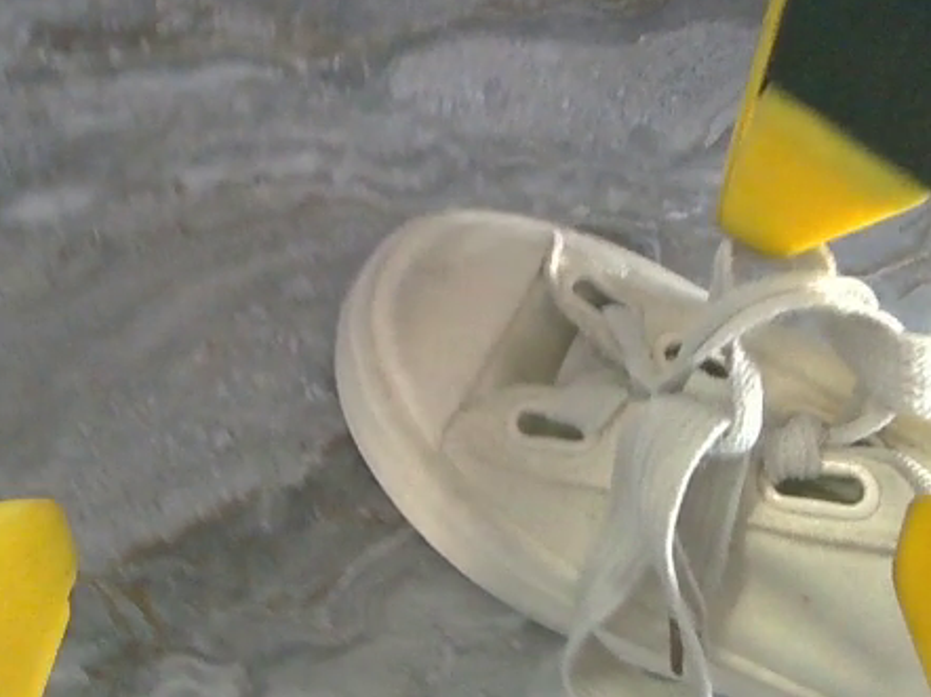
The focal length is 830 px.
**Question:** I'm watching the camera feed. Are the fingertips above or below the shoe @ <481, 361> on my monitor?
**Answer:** below

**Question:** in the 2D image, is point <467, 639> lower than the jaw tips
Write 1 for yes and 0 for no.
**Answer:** 1

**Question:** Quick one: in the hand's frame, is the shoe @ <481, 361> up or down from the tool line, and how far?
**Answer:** down: 5.2 cm

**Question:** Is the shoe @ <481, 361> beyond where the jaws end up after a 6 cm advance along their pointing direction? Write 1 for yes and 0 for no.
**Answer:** 1

